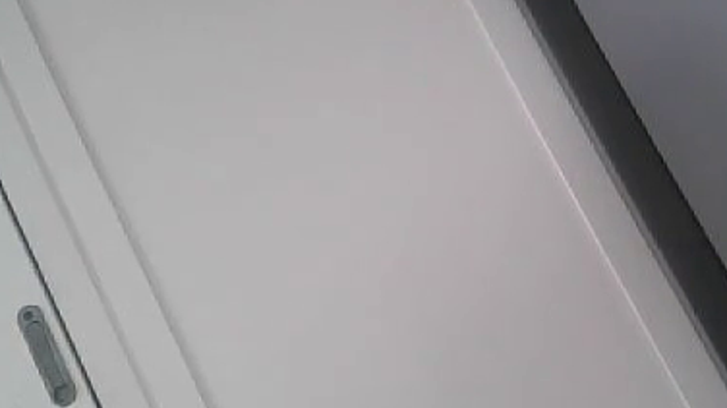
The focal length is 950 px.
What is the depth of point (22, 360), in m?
1.253
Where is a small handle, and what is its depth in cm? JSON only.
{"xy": [47, 354], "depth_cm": 124.7}
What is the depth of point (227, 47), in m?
1.326
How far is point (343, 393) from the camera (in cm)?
122.6
